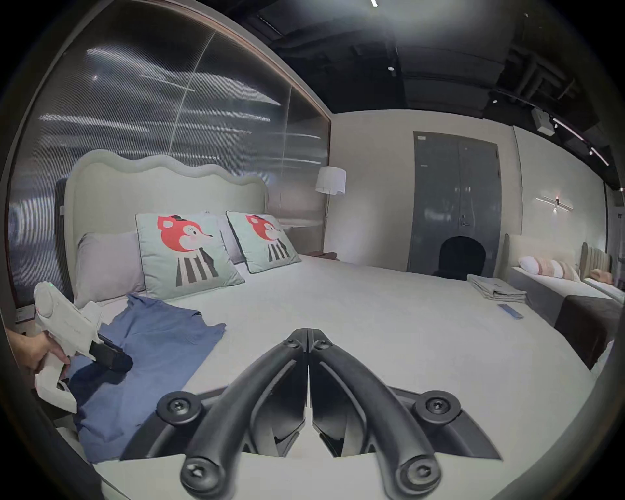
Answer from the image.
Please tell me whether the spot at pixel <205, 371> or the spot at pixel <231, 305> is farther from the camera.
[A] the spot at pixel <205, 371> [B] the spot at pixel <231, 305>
B

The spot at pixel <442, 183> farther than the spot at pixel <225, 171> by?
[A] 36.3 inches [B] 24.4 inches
A

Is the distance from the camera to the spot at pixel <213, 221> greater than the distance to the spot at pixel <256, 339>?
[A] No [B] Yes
B

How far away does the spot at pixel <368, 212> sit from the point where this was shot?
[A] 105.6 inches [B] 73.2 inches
A

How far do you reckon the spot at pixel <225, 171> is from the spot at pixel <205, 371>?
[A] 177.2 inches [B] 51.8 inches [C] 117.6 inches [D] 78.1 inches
B

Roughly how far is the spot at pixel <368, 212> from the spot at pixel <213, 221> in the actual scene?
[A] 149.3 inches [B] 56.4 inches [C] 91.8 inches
C

